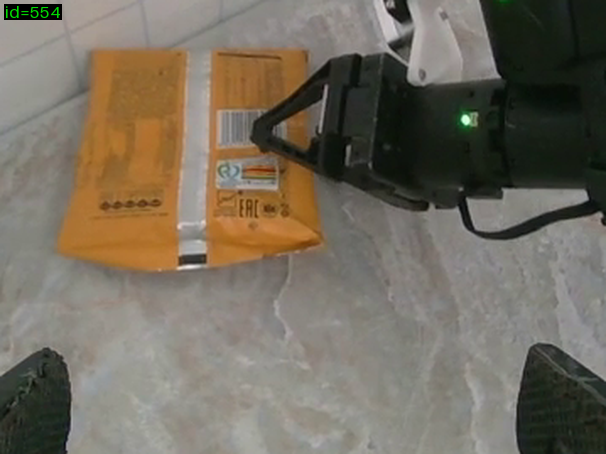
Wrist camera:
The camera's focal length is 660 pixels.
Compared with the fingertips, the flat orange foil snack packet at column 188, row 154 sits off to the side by 0.06 metres to the left.
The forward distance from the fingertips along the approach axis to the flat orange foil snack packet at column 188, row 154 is 0.30 metres.
